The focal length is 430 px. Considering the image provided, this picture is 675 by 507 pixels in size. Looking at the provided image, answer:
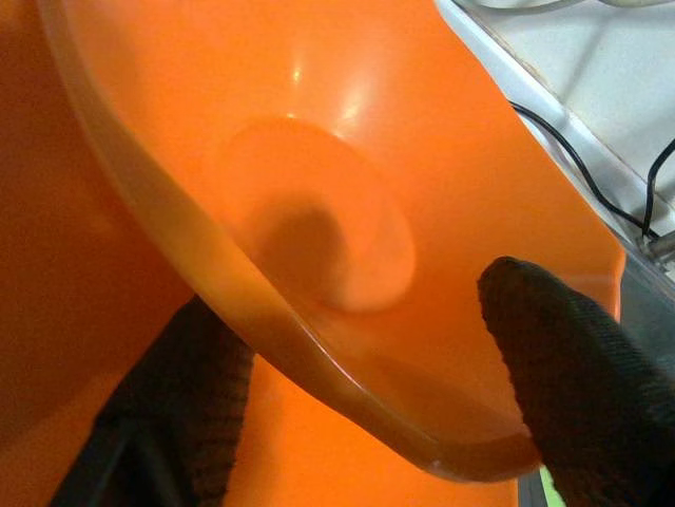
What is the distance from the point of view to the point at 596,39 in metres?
0.383

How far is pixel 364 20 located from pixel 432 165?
0.071 meters

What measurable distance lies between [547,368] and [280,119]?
147 mm

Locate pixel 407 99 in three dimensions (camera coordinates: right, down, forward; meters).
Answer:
(0.031, -0.074, 0.200)

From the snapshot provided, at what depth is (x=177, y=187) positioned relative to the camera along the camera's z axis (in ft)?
0.213

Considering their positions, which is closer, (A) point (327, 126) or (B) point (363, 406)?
(B) point (363, 406)

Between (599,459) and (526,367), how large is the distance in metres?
0.021

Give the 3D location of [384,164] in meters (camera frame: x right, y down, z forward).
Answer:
(0.021, -0.045, 0.205)

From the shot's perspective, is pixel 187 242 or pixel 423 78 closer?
pixel 187 242

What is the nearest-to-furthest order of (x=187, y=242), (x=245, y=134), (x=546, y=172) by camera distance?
(x=187, y=242), (x=245, y=134), (x=546, y=172)

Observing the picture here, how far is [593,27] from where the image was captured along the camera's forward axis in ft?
1.237

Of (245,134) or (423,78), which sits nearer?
(245,134)

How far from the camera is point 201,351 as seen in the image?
64mm

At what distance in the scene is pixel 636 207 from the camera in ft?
1.505

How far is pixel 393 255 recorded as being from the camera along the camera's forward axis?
185 mm

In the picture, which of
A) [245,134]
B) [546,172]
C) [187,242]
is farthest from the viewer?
[546,172]

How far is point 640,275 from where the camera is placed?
420 millimetres

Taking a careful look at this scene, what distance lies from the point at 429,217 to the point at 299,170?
6.5 cm

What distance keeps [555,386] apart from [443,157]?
148mm

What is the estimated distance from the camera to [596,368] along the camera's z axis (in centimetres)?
6.3

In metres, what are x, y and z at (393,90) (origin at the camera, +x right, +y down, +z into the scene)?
(0.025, -0.079, 0.200)

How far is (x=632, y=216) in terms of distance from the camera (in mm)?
464

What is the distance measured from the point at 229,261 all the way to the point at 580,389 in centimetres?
5.7
